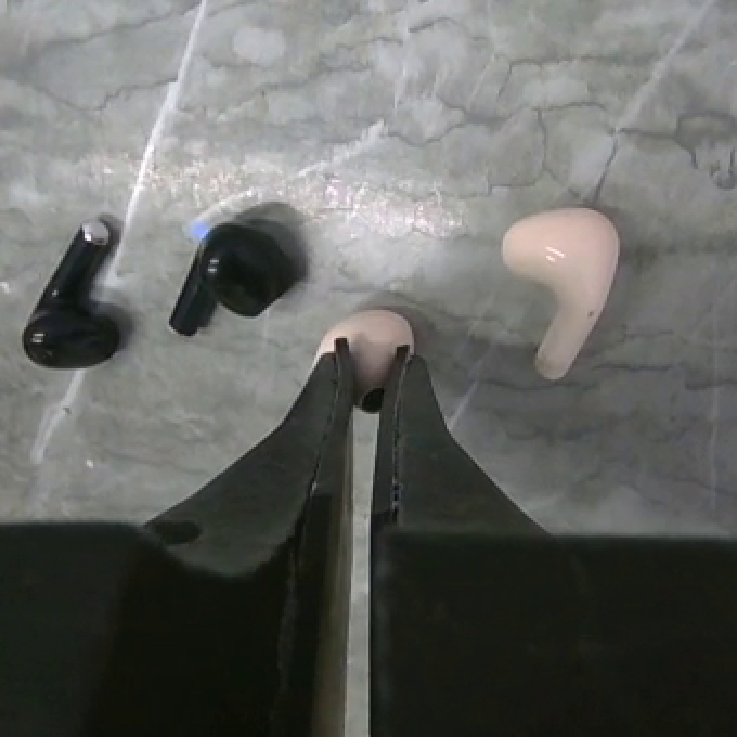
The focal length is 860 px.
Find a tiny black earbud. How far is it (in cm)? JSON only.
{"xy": [248, 261], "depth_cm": 15.4}
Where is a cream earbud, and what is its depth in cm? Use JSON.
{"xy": [373, 332], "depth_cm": 15.4}
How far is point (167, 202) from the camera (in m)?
0.166
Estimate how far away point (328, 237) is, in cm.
15.8
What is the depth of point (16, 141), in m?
0.172
